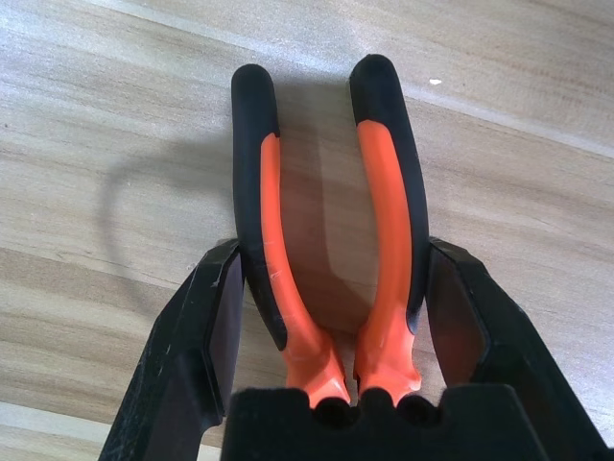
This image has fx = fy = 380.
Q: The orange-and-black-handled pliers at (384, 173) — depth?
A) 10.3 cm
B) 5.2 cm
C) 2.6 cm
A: A) 10.3 cm
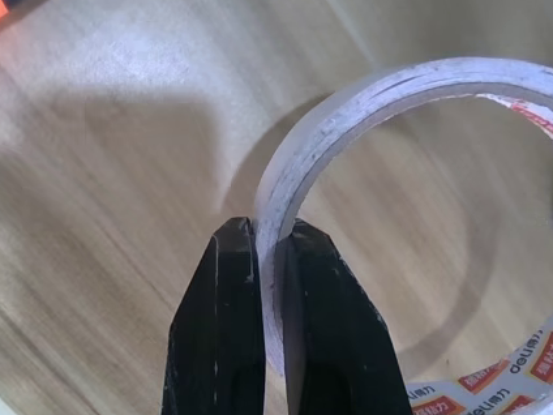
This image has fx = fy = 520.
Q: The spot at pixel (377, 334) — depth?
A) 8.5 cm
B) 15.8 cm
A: A) 8.5 cm
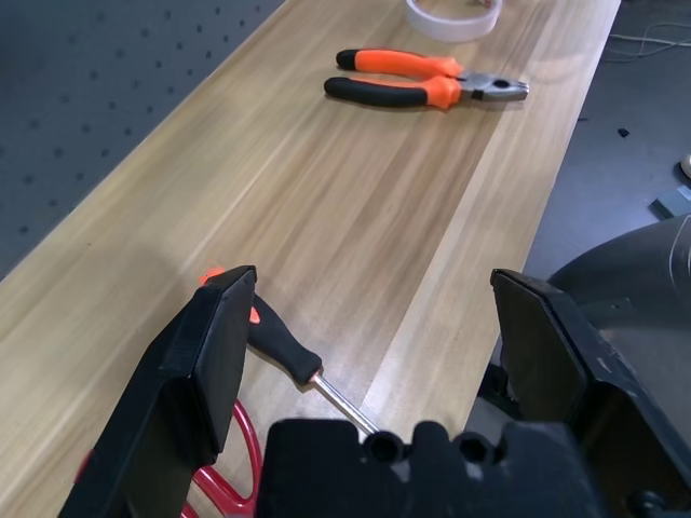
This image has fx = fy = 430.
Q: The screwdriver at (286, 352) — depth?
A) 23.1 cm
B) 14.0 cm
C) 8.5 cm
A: A) 23.1 cm
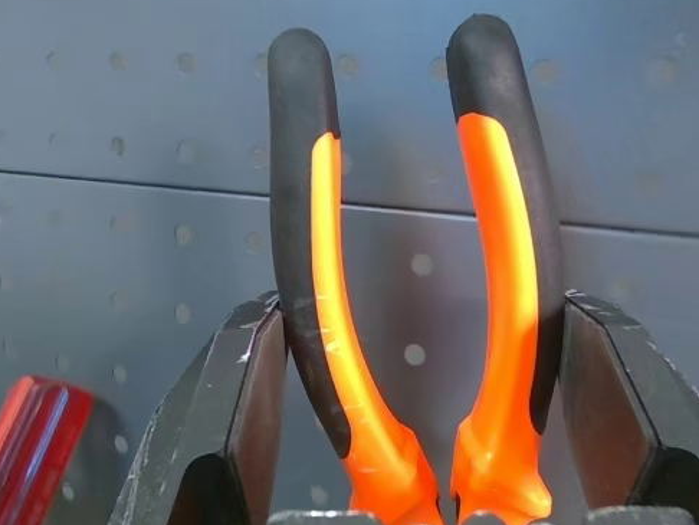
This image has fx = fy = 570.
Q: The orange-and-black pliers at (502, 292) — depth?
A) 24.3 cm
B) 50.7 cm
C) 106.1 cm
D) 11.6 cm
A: D) 11.6 cm
